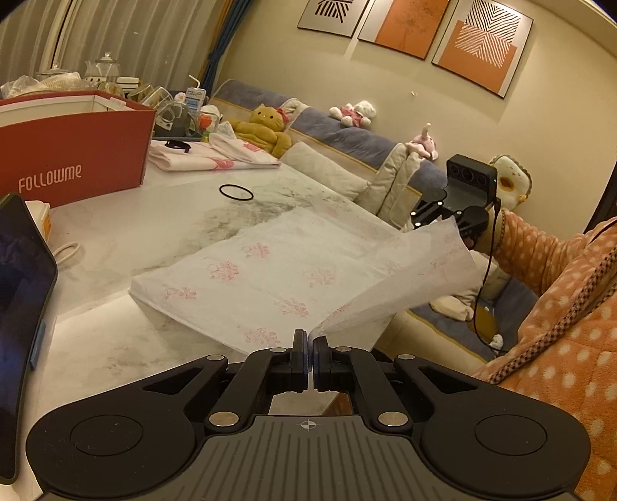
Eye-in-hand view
Given the spot at pixel <311, 92> and the spot at pixel <367, 180>, the farther one from the lens is the spot at pixel <311, 92>.
The spot at pixel <341, 263> sits 0.3 metres from the camera.
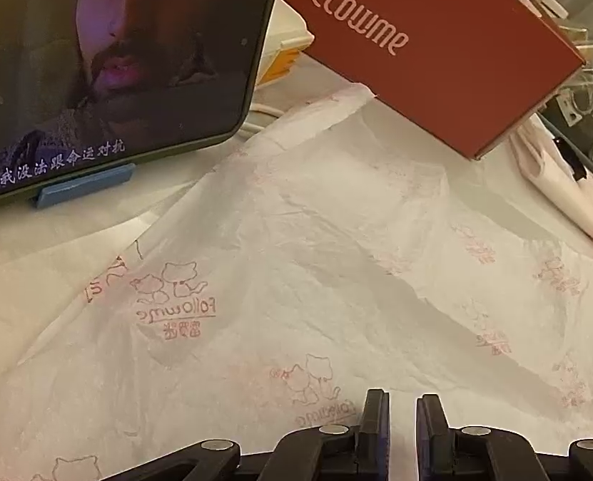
Given the spot at pixel <402, 45> and the spot at pixel <78, 405>, the farther one from the lens is the spot at pixel <402, 45>.
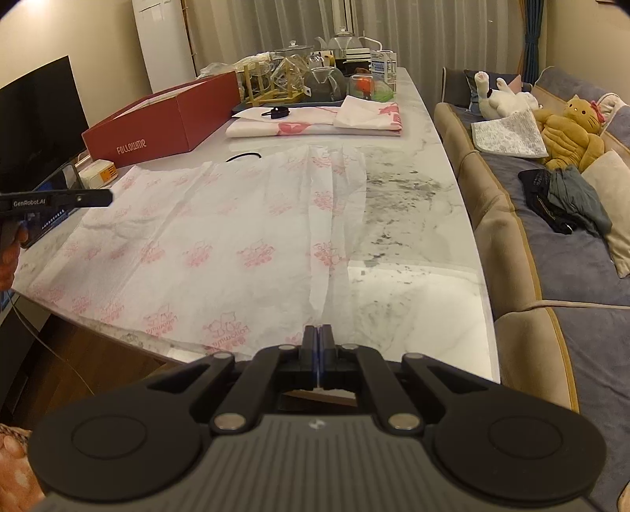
Given the spot at pixel <473, 38> and the spot at pixel <226, 230>, the farther one from the lens is the spot at pixel <473, 38>.
